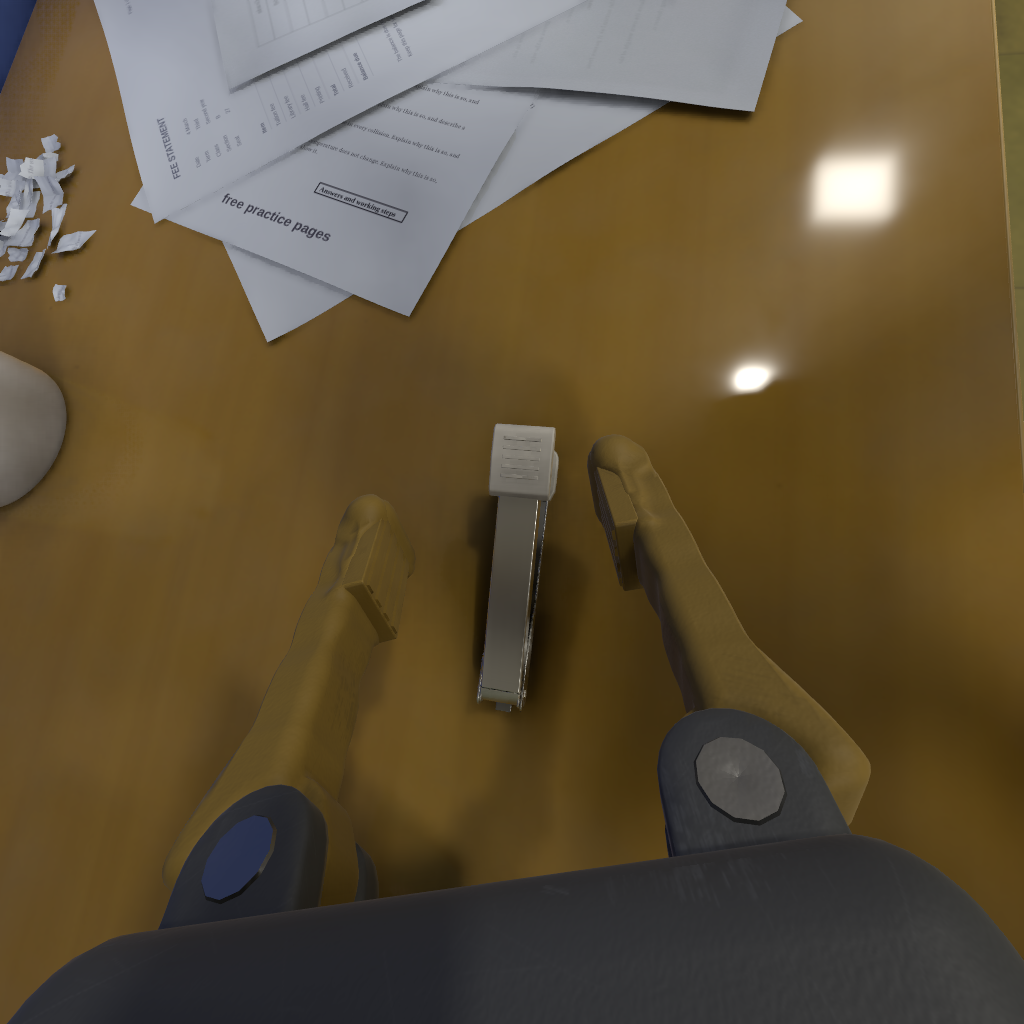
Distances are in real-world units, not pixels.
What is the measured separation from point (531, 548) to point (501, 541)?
11 millimetres

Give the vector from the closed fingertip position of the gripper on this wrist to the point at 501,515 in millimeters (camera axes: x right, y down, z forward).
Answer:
(1, 3, 13)

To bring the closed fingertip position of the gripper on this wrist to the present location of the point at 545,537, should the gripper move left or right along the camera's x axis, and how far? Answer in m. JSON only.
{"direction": "right", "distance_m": 0.019}

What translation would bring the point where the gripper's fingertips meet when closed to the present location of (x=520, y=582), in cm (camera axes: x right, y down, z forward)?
(0.8, 2.6, 1.3)

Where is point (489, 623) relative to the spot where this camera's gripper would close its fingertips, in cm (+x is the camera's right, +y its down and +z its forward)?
(-0.3, 4.1, 1.5)

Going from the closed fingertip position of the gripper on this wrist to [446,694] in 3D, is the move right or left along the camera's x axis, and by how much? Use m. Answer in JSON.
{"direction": "left", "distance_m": 0.021}

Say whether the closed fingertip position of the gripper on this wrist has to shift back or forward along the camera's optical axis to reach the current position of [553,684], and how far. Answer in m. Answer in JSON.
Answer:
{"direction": "forward", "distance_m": 0.029}

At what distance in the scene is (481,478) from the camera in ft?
0.60

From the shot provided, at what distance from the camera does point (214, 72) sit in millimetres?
251

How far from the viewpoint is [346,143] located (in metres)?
0.23

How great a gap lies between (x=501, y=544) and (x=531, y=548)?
1.1 centimetres

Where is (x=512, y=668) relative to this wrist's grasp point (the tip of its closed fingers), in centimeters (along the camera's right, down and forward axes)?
(0.5, 5.6, 1.4)

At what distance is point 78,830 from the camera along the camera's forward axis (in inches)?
7.12

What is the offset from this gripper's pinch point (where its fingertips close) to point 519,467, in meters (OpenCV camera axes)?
(0.008, -0.014, 0.008)

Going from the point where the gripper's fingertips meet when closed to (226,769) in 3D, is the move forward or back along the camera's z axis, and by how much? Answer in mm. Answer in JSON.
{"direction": "back", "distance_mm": 66}

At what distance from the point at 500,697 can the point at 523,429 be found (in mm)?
94

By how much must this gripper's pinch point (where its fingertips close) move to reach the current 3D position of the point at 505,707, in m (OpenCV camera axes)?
(0.003, 0.076, 0.028)

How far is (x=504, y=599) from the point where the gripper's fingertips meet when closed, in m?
0.04

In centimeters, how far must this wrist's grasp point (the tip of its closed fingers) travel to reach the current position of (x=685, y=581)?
6.9

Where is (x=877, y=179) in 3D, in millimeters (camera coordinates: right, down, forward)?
(156, -142, 182)
